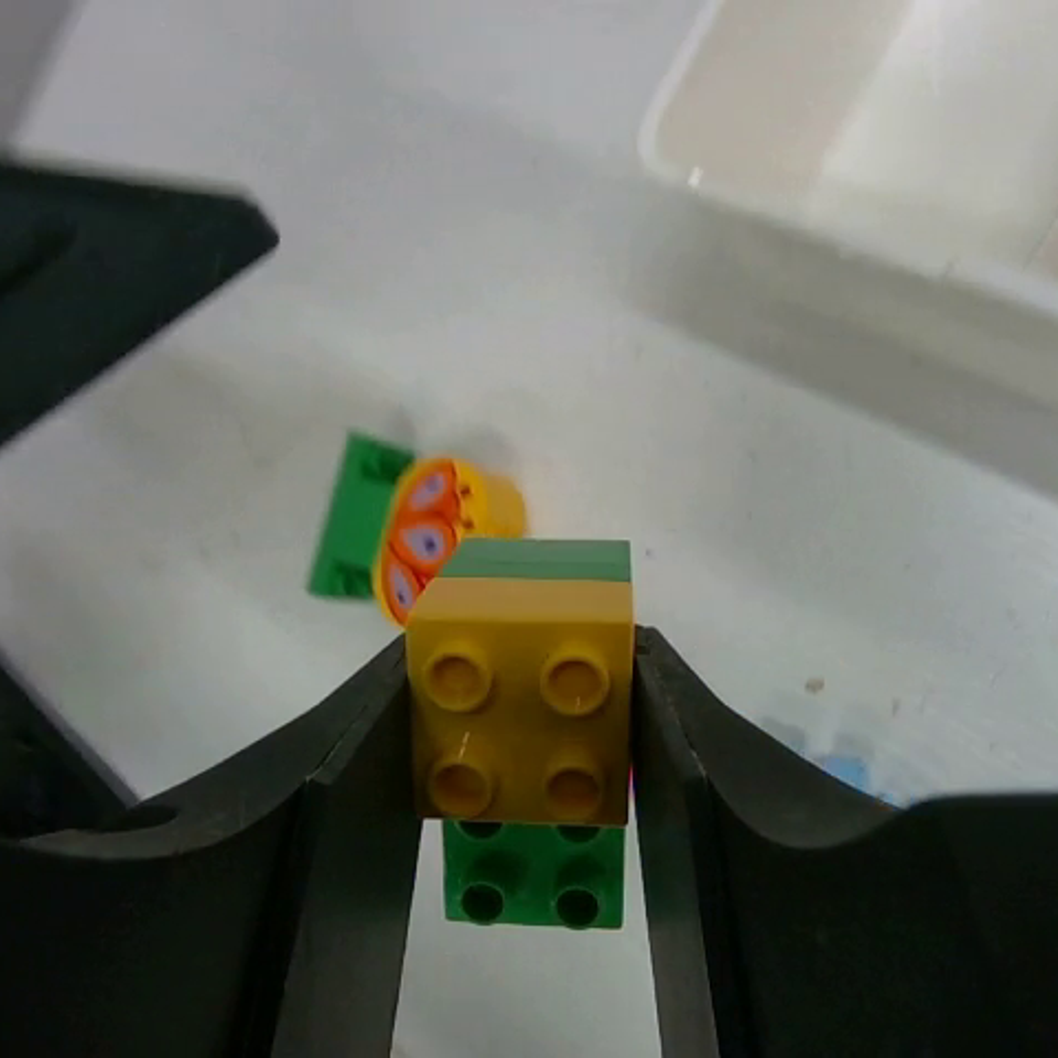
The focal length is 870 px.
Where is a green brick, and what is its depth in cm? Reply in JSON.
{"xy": [538, 873], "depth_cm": 14.7}
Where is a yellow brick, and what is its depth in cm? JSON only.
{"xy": [521, 702], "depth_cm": 12.3}
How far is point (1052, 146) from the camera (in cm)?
26.0
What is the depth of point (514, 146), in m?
0.35
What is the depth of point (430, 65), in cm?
36.8
